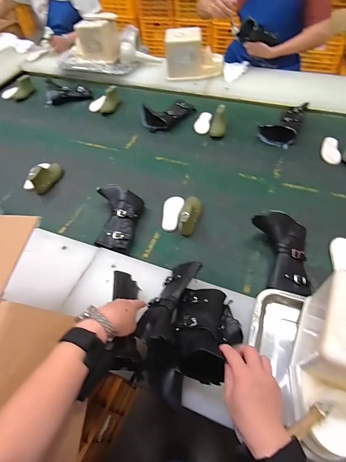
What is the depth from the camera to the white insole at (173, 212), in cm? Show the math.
Edge pixels: (176, 196), (165, 231)
Physical span across the view ≈ 10.8 cm
Span in pixels = √((176 - 165)² + (231 - 196)²) = 37 px
Focal length ≈ 280 px
Distance = focal length × physical span / span in pixels = 280 × 10.8 / 37 = 81.7 cm
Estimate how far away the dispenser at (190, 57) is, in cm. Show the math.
Edge pixels: (165, 56), (223, 56)
Physical span across the view ≈ 24.9 cm
Span in pixels = 223 - 165 = 58 px
Distance = focal length × physical span / span in pixels = 280 × 24.9 / 58 = 120.2 cm
